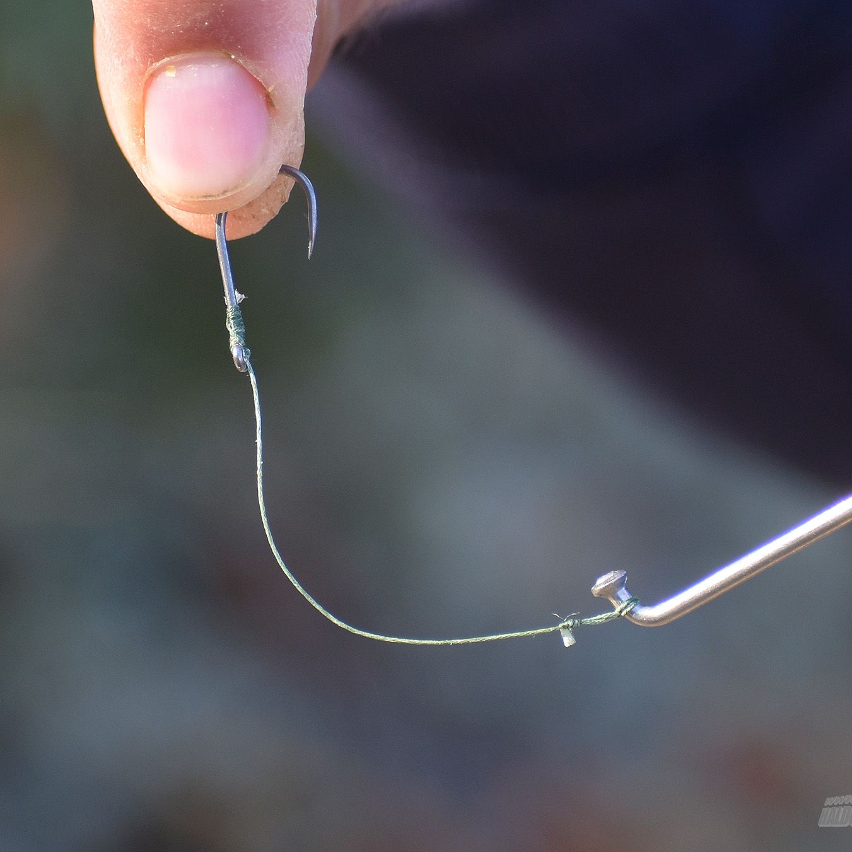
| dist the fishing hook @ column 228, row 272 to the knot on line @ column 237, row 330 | 0.6 centimeters |
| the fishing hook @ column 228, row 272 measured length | 1.8 centimeters |
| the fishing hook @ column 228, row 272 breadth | 0.8 centimeters |
